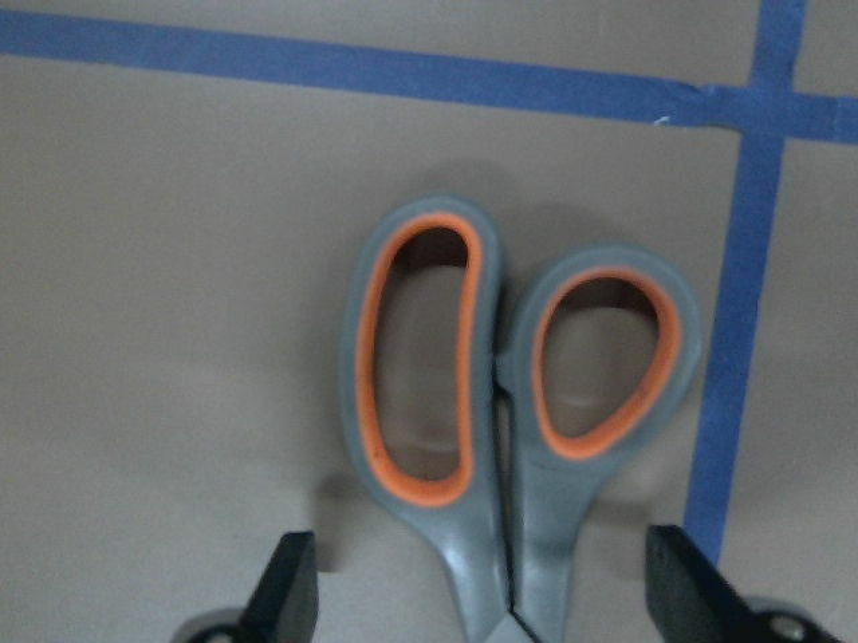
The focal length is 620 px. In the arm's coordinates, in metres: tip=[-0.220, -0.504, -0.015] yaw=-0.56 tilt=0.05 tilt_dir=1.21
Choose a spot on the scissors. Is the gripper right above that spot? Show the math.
Scissors: at (514, 599)
Spot straight below the gripper: (478, 547)
Gap right in the image ≈ 0.007 m
Gap up in the image ≈ -0.006 m
Image right, in the arm's axes = (cos(yaw), sin(yaw)) = (cos(-0.56), sin(-0.56)) = (0.847, -0.531)
Image up, in the arm's axes = (-sin(yaw), cos(yaw)) = (0.531, 0.847)
Move = gap right * image right + gap up * image up = 0.007 * (0.847, -0.531) + (-0.006) * (0.531, 0.847) = (0.003, -0.009) m
Target = tip + move = (-0.220, -0.504) + (0.003, -0.009) = (-0.217, -0.513) m
Length of the move = sqrt(0.003^2 + (-0.009)^2) = 0.009 m
Lined up (within 0.02 m)? 0.009 < 0.02, so yes
